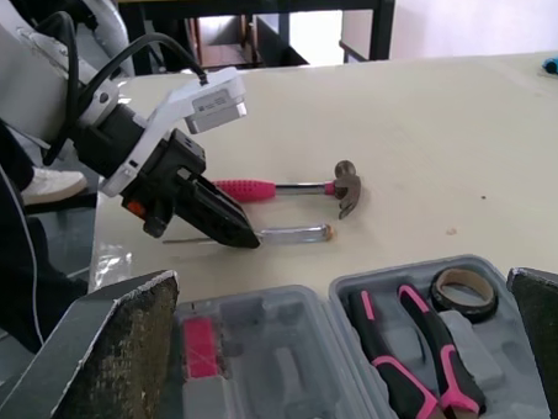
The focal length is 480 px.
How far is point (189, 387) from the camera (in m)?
0.253
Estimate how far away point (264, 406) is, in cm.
25.1
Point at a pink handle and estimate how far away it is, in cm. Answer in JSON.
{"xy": [246, 191], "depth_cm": 42.1}
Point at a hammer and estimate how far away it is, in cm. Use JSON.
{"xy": [345, 187], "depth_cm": 41.5}
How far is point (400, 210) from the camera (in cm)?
42.2
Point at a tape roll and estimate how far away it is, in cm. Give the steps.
Location: (463, 277)
Edge pixels: (433, 283), (497, 304)
Size in pixels = sqrt((497 - 433)^2 + (304 - 283)^2) = 67 px
True size ≈ 4.2 cm
Distance = focal length * true size / size in pixels = 480 * 4.2 / 67 = 30.1 cm
